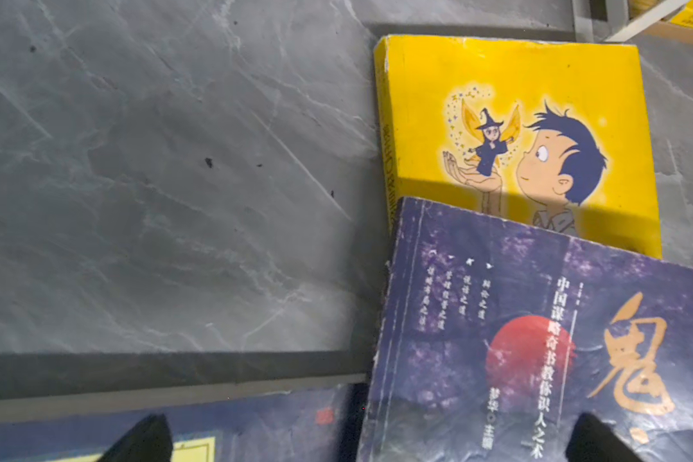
(1) After spinning the image a full circle, would the navy book at column 536, row 327 lie right or left of centre? Answer in JSON.
Solution: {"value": "right"}
(2) Moving your eyes upward from the bottom of the picture, which do you hit first: the yellow book at column 515, row 129 or the navy book at column 536, row 327? Answer in JSON.
Solution: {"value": "the navy book"}
(3) Does a rightward nudge carry the navy book at column 536, row 327 away from the centre or toward the centre of the image? Answer in JSON.
Solution: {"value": "away from the centre"}
